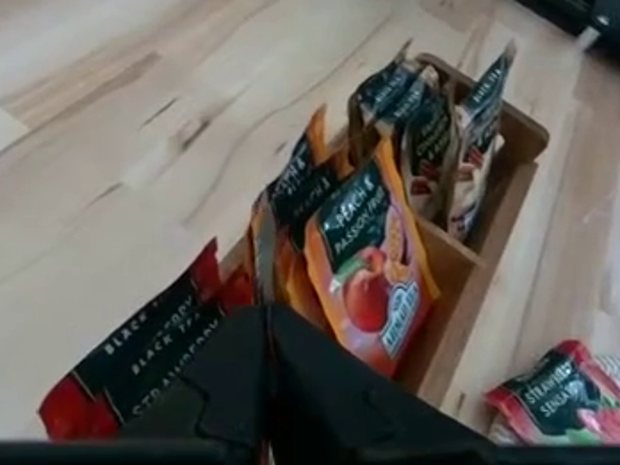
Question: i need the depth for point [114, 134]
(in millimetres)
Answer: 254 millimetres, roughly.

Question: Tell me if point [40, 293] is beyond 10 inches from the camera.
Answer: No

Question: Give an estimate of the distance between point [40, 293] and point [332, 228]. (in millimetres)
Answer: Just about 107 millimetres.

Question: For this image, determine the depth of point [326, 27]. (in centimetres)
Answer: It's 38.2 centimetres away.

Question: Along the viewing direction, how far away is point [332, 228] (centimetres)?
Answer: The depth is 17.7 centimetres.

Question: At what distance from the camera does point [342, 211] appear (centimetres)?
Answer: 18.2 centimetres or so.

